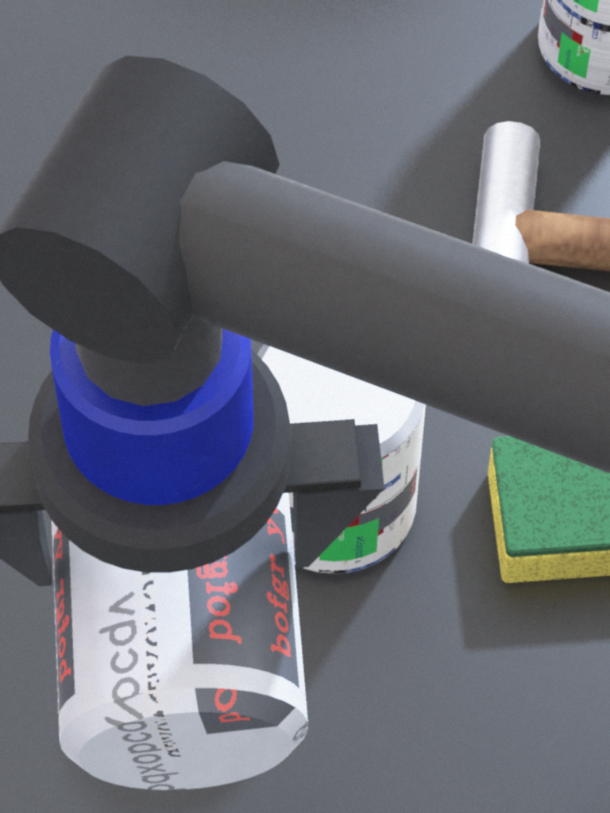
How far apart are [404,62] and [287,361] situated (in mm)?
266

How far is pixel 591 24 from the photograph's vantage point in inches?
47.49

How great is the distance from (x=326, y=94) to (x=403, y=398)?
0.259m

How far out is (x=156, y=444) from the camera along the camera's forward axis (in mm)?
735

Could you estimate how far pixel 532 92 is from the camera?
1.258 meters

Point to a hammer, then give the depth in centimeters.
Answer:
(516, 214), 119.3 centimeters

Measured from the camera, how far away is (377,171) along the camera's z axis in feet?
4.052

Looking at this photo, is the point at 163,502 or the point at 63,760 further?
the point at 63,760

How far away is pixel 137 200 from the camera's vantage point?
2.132ft

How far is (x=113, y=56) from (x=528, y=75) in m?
0.206

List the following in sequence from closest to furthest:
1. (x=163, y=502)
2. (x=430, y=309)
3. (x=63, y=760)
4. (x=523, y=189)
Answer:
(x=430, y=309)
(x=163, y=502)
(x=63, y=760)
(x=523, y=189)

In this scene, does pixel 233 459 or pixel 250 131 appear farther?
pixel 233 459

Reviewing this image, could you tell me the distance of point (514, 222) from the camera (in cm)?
119.0

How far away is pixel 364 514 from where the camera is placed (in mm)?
1080

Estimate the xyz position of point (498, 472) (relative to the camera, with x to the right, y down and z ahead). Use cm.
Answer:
(8.5, 2.9, 111.9)

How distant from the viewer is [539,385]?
62.8 centimetres

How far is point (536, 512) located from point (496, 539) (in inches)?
1.32

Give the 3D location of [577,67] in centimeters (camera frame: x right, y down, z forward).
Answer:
(13.2, -16.5, 123.8)
